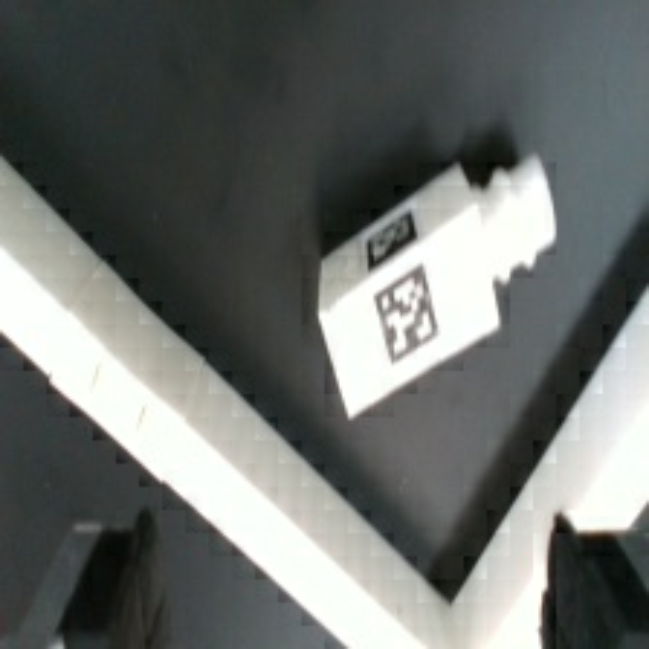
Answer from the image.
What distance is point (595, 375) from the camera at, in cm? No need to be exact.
Roughly 21cm
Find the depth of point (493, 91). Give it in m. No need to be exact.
Roughly 0.18m
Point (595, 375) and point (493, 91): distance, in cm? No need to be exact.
Roughly 9cm
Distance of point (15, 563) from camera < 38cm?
Yep
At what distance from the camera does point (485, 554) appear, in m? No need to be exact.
Roughly 0.24m
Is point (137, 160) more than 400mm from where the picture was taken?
Nope
